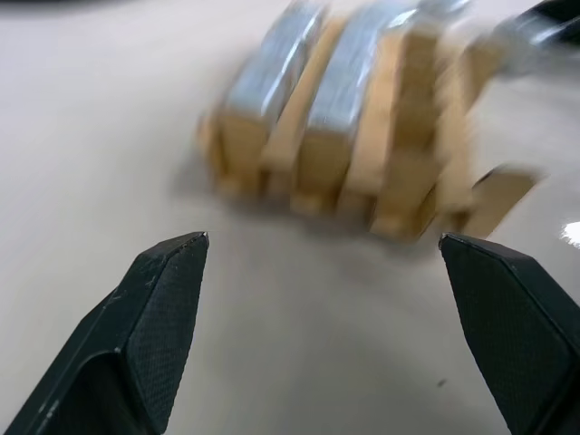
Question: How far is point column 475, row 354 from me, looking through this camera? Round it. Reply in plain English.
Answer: From where the picture was taken, point column 475, row 354 is about 3 inches away.

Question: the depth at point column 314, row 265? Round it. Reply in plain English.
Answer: Point column 314, row 265 has a depth from the camera of 7 inches.

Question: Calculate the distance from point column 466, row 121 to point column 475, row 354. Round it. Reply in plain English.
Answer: The segment joining point column 466, row 121 and point column 475, row 354 has a length of 6 inches.

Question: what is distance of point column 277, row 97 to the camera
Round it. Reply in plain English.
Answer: Point column 277, row 97 is at a depth of 8 inches.

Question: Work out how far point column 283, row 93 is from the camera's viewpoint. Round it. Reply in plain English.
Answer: Relative to the camera, point column 283, row 93 sits at a depth of 8 inches.

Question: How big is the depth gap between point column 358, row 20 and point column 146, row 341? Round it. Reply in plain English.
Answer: Subtracting the depth of point column 146, row 341 from that of point column 358, row 20 gives 7 inches.

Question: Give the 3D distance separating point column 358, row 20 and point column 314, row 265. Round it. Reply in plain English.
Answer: Point column 358, row 20 and point column 314, row 265 sit about 7 inches from each other.

